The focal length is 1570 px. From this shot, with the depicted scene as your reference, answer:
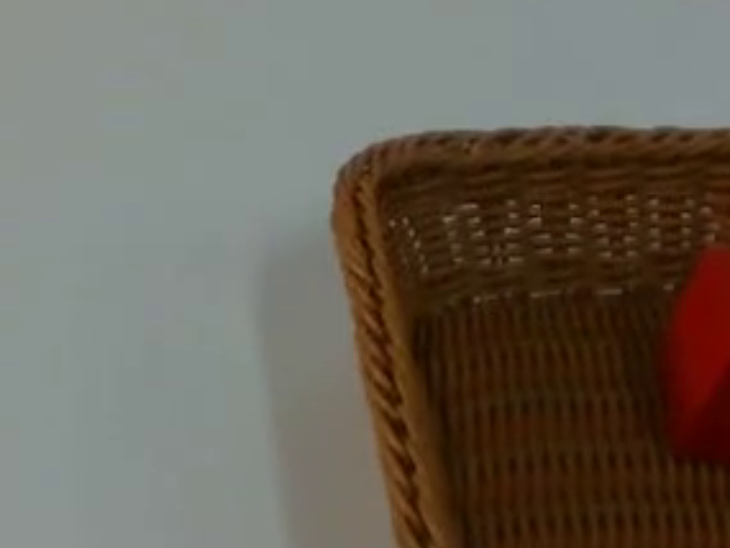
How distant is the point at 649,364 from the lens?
1.785 ft

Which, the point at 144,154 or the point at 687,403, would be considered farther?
the point at 144,154

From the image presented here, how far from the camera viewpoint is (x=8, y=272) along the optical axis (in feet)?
1.883

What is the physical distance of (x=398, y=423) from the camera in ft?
1.482

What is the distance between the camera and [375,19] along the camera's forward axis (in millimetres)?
708

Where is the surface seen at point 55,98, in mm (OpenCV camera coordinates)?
(-128, -72, 651)

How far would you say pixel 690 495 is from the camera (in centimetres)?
50.3

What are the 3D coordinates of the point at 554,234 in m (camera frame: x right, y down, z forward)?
(0.066, -0.014, 0.559)

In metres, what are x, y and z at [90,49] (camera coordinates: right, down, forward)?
(-0.117, -0.095, 0.676)

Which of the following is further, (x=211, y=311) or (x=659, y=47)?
(x=659, y=47)

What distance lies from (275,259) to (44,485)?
0.134 meters

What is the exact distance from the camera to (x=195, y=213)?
1.985 feet

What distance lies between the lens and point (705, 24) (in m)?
0.723

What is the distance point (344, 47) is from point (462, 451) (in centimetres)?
24.1

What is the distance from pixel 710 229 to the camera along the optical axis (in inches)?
22.39

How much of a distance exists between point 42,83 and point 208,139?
0.078m

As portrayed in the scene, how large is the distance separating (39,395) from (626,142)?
0.719 feet

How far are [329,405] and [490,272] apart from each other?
7.6cm

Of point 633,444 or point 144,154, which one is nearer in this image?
point 633,444

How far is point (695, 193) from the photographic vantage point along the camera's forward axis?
0.561 metres

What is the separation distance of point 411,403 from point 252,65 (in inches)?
10.23
